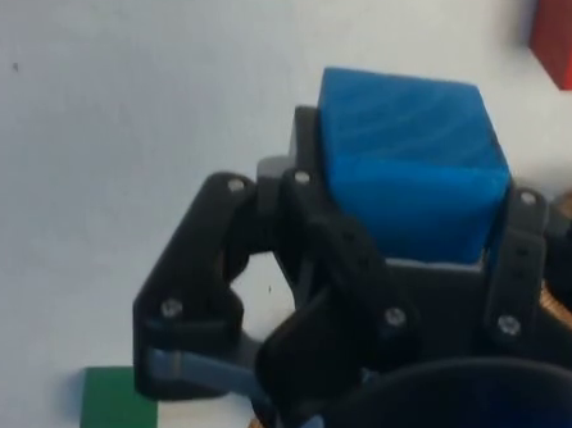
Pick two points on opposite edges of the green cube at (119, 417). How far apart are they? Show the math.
Physical span ≈ 4.8 cm
Endpoints: (81, 417), (157, 417)
Apparent span = 157 - 81 = 76 px
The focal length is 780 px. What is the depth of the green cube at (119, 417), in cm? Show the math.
Distance = focal length × physical span / apparent span = 780 × 4.8 / 76 = 49.3 cm
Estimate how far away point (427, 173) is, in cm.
18.1
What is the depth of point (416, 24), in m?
0.390
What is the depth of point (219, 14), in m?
0.377
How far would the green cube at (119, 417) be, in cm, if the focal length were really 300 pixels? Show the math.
Distance = focal length × physical span / apparent span = 300 × 4.8 / 76 = 18.9 cm
